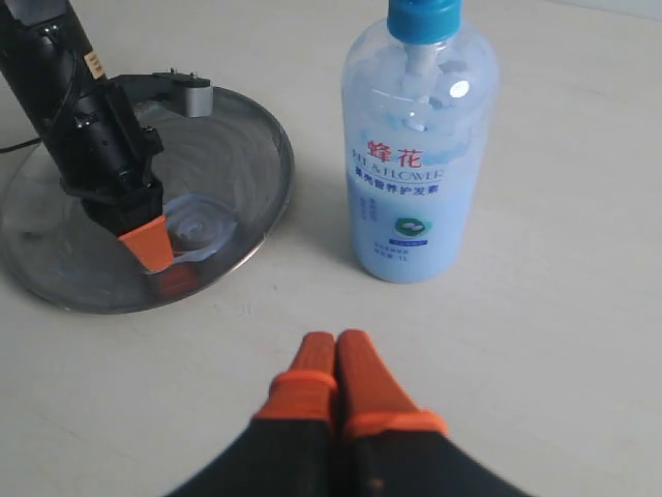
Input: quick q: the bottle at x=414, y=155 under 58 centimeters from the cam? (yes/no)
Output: yes
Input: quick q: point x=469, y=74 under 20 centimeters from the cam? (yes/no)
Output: no
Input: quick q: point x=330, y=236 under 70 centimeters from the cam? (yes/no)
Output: yes
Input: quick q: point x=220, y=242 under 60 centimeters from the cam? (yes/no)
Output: yes
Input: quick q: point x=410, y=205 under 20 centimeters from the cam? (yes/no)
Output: no
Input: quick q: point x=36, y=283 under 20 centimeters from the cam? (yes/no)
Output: no
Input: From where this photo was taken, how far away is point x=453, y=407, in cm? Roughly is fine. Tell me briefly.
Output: It's 35 centimeters away.
